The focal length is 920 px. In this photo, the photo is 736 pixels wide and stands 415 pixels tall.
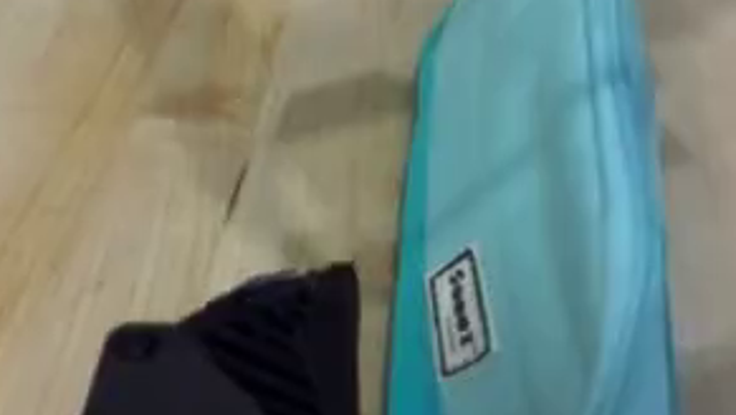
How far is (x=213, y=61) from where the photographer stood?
1.229 ft

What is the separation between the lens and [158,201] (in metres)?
0.32

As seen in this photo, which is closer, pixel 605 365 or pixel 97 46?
pixel 605 365

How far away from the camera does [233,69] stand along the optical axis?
1.220 feet

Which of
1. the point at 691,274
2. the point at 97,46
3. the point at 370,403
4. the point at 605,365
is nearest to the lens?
the point at 605,365

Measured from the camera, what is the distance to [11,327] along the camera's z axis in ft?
0.93

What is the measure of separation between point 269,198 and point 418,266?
67 mm

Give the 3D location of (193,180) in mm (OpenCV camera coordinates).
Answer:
(-63, -9, 331)

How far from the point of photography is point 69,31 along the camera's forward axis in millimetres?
381

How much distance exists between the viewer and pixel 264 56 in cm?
37.8

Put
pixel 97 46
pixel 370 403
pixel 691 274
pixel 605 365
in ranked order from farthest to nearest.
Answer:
1. pixel 97 46
2. pixel 691 274
3. pixel 370 403
4. pixel 605 365

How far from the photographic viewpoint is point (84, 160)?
33.4cm

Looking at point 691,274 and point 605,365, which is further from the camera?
point 691,274

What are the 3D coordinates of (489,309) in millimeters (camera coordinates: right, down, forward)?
(32, 27, 240)

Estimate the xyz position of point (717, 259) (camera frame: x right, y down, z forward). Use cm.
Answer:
(12.2, 1.8, 32.3)

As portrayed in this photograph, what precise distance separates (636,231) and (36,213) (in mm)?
204

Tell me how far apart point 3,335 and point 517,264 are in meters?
0.16

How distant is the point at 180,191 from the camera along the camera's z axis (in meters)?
0.33

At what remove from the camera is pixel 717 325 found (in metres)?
0.30

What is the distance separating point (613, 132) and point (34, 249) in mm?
191

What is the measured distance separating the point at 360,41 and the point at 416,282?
137 millimetres

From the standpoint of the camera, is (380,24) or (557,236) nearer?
(557,236)
